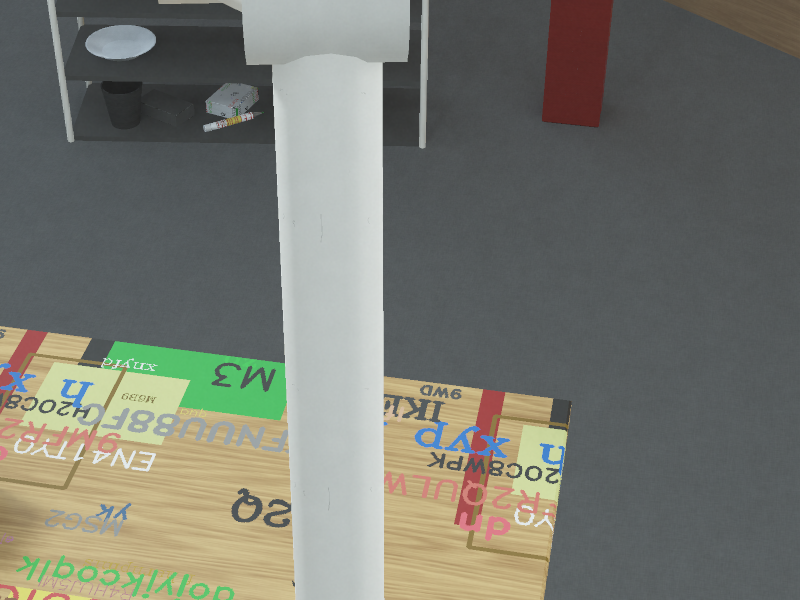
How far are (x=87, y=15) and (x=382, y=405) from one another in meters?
2.450

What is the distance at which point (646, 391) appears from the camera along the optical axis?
2.521m

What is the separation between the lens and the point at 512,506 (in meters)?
1.128

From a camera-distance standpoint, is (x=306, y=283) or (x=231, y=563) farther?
(x=231, y=563)

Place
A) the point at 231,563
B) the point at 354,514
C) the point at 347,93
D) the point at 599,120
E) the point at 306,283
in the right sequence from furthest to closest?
the point at 599,120
the point at 231,563
the point at 354,514
the point at 306,283
the point at 347,93

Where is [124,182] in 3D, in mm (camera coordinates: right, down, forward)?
(-542, -231, 2992)

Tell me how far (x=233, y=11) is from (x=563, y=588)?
4.428 ft

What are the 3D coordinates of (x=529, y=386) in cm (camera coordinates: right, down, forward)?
(21.5, 14.4, 252.8)

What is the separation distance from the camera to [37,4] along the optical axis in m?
3.576

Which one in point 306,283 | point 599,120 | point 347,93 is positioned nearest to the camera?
point 347,93

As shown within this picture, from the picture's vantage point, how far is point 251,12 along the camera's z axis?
517mm

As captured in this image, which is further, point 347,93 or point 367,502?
point 367,502

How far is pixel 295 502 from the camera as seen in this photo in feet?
2.135

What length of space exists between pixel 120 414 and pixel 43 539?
5.45 inches

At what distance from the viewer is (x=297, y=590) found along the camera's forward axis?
0.679 metres

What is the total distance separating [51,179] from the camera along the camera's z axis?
299.8cm

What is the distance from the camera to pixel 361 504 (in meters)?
0.642

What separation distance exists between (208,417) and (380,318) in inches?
24.28

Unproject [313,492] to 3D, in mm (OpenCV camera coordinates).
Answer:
(-36, 81, 638)

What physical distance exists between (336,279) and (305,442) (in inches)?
3.22

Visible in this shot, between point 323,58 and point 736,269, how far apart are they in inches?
92.30

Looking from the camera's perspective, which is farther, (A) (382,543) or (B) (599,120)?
(B) (599,120)

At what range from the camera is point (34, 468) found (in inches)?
45.45
